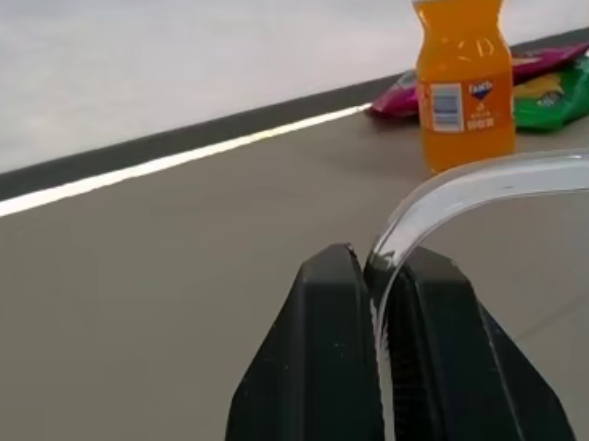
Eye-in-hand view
camera to point 449,346 distance pls
No need to be exact.
=> 69 mm
I'd like the distance from the camera to point 100,176. No need to be exact.
=> 673 mm
How far is point 412,203 from where the picture was taken? No need to be exact.
=> 90 mm
Along the viewing direction, how far away is point 66,18? No need to be exact.
=> 630 mm
I want to know how far point 66,18 is from point 100,176. No need to be exact.
=> 163 mm
